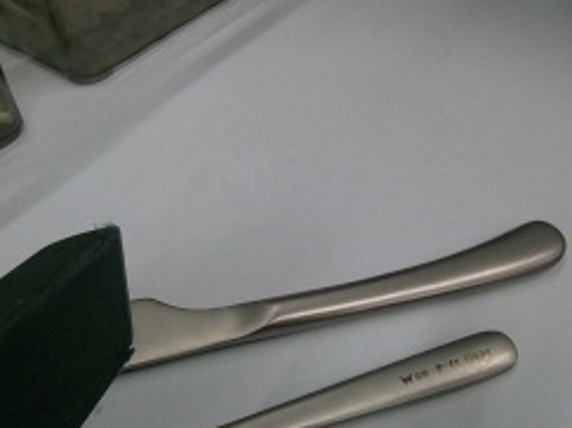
Find the distance between the surface at (196,74) and the camera. Measure in inches.

9.0 inches

What distance is the surface at (422,64) from the camera at (inches)?

9.6 inches

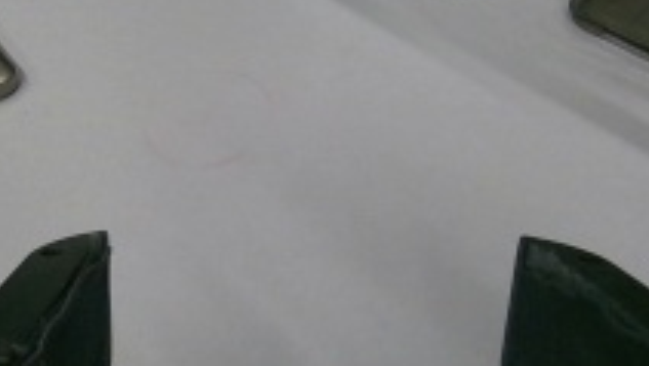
Find the distance between the surface at (367,266) and the camera. Measure in inches.

6.6 inches

What distance is the surface at (542,69) from the camera at (inches)?

8.1 inches

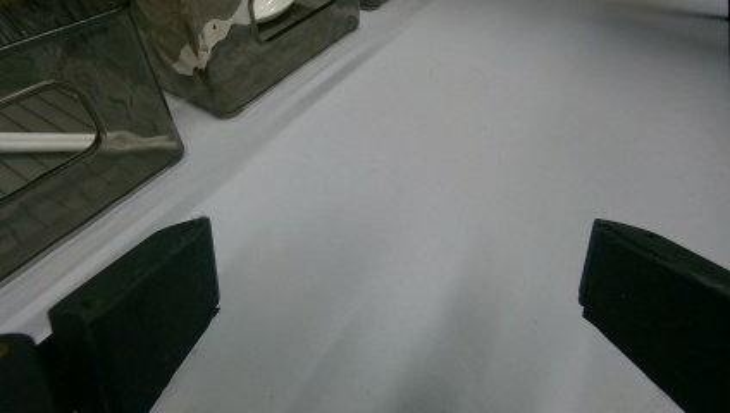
Find the distance between the surface at (195,388) and the camera. Measure in inches.

4.9 inches

What distance is the surface at (319,284) from the camera at (inches)?

6.0 inches

